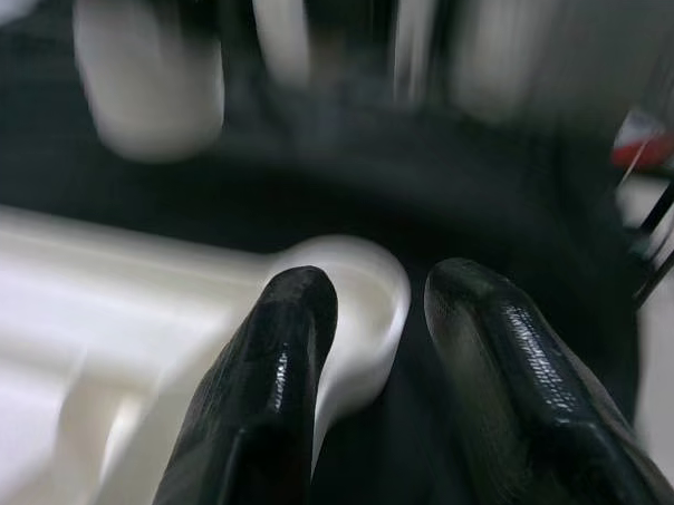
What is the depth separation between pixel 243,345 and pixel 145,330, the farther of the two? Tell me briefly.
Answer: Estimated 11 centimeters.
Could you figure out which of pixel 170,314 and pixel 501,410 is farther away? Tell me briefly.
Answer: That would be pixel 170,314.
How much is the distance from pixel 170,314 to pixel 243,345? Tell me briefly.
Answer: I get 13 centimeters.
What is the depth value of pixel 456,303? Tell me briefly.
Answer: Its depth is about 8 centimeters.
What's the spatial distance between pixel 145,330 and pixel 190,429? Tell me briefly.
Answer: Best guess: 13 centimeters.
What's the 3D distance pixel 512,489 to pixel 501,410? Tell me briefly.
Answer: About 1 centimeter, straight-line.
How far does pixel 190,429 lie from the point of view of this shot? Tell me briefly.
Answer: Looks like 6 centimeters.
